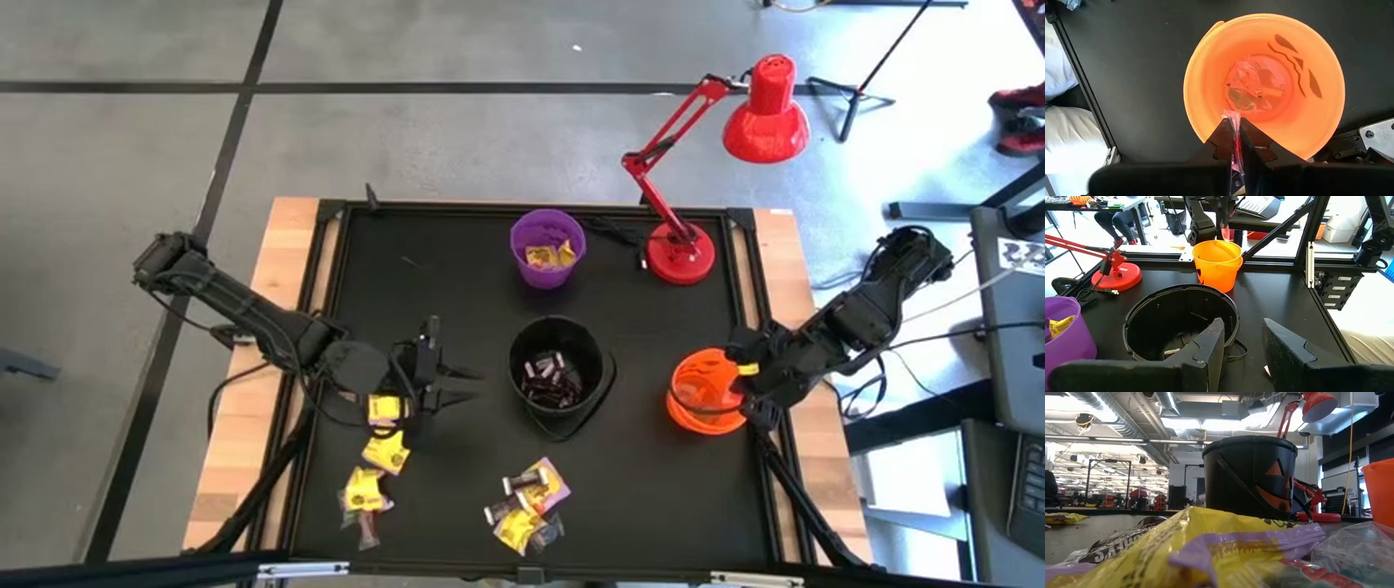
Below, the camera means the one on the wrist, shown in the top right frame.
Operator: Order the reddish candy wrapper at pixel (1235,125) and the orange bowl at pixel (1264,86) by distance to the camera: which is closest?
(A) the orange bowl
(B) the reddish candy wrapper
Robot: B
Operator: the camera and pixel (1339,123) less than 42 cm apart?
(A) No
(B) Yes
Robot: B
Operator: Between pixel (1058,80) and pixel (1188,89), which is nearer the lens?
(A) pixel (1058,80)
(B) pixel (1188,89)
Robot: B
Operator: From the viewpoint of this shot, is pixel (1314,9) under 32 cm away?
(A) No
(B) Yes
Robot: B
Operator: At what distance from the camera does pixel (1058,146) appear?
(A) 81 cm
(B) 57 cm
Robot: B
Operator: How far does the camera sit from pixel (1384,139)?
(A) 11 cm
(B) 23 cm
(C) 5 cm
Robot: B
Operator: If I'm looking through this camera, how far away is pixel (1181,92)?
(A) 20 cm
(B) 13 cm
(C) 47 cm
(D) 30 cm
Robot: D
